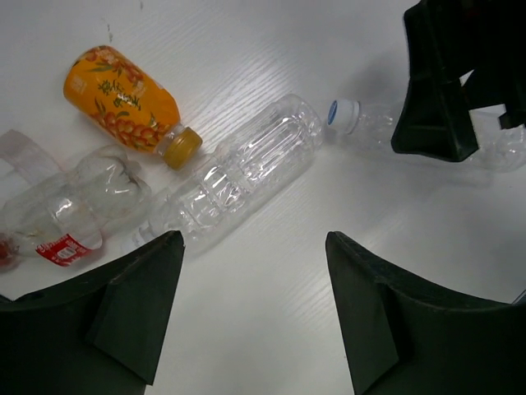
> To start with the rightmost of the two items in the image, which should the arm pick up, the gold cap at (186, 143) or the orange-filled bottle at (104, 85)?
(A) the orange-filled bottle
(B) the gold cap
B
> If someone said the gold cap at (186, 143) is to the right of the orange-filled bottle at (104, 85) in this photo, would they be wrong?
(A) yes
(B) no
B
